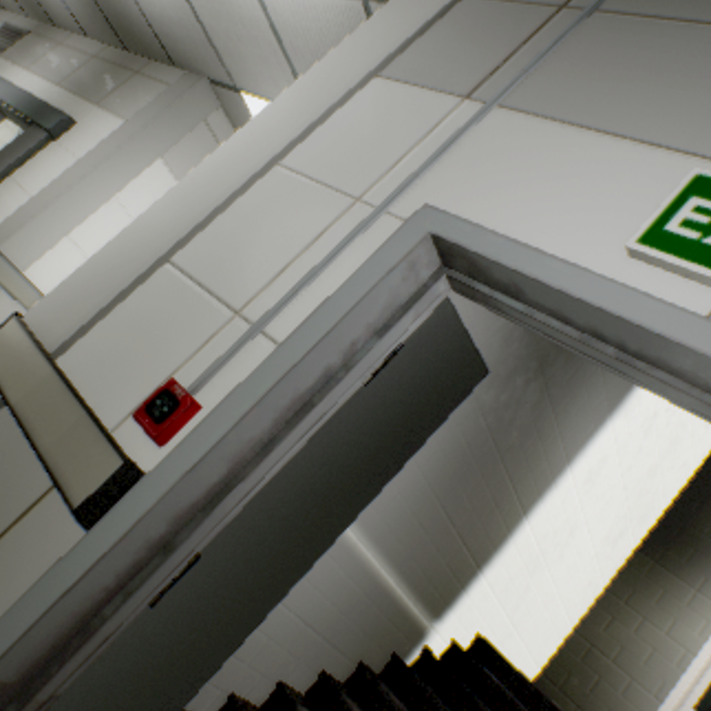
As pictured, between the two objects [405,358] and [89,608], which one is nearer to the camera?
[89,608]

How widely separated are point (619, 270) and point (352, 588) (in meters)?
2.96

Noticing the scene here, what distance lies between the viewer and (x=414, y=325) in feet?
6.60

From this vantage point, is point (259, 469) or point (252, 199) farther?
point (252, 199)

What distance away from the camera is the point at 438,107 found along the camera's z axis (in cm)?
222

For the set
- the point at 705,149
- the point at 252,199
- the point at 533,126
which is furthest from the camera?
the point at 252,199

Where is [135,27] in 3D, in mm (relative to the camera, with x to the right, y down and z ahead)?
(-1951, -2905, 5848)

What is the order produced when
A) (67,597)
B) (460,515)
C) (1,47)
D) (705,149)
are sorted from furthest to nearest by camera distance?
(1,47)
(460,515)
(705,149)
(67,597)

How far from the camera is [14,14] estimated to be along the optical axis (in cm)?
875

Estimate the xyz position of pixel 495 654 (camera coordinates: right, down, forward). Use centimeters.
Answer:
(99, 214, 549)

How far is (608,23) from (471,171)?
71 centimetres

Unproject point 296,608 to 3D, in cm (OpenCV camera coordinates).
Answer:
(-32, 130, 383)

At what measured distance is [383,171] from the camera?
2.13 meters

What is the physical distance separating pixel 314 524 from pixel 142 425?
0.59 m

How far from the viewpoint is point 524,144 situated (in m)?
1.98

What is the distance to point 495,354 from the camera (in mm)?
4018

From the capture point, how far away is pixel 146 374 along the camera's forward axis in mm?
1961

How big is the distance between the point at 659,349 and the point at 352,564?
2.80 m

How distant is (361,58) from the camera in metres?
2.51

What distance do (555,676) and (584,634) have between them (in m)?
0.47

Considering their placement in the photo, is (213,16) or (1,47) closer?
(213,16)

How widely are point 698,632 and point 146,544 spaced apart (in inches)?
256

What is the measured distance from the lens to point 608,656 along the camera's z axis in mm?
6944
